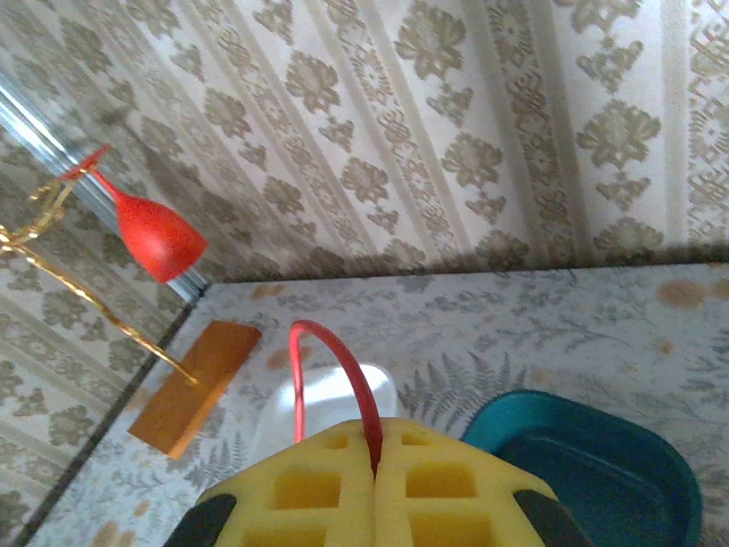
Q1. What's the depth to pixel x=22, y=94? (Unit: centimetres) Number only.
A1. 66.4

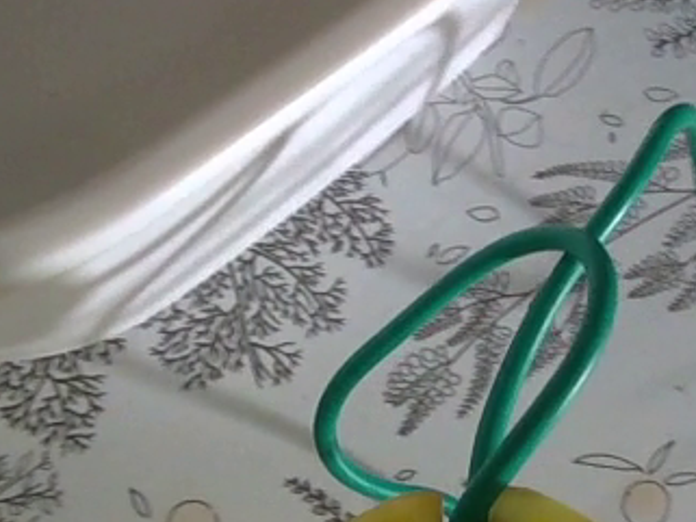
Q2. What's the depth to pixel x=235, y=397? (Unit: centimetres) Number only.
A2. 14.1

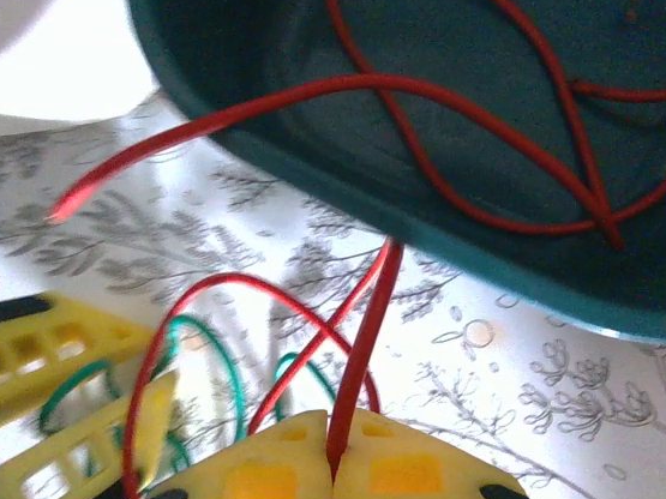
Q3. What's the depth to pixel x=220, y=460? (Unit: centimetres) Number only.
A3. 7.0

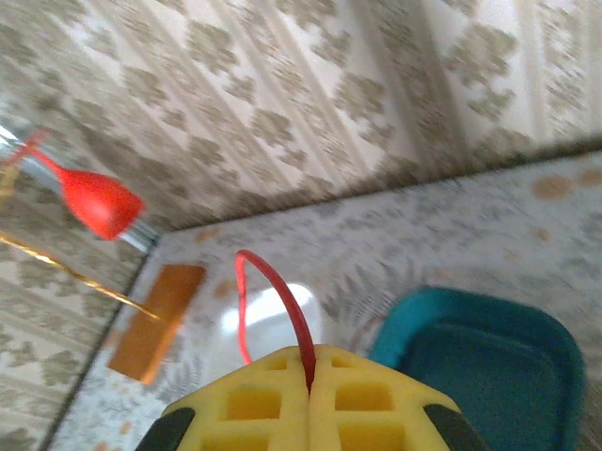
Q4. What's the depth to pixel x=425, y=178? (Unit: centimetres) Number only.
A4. 54.1

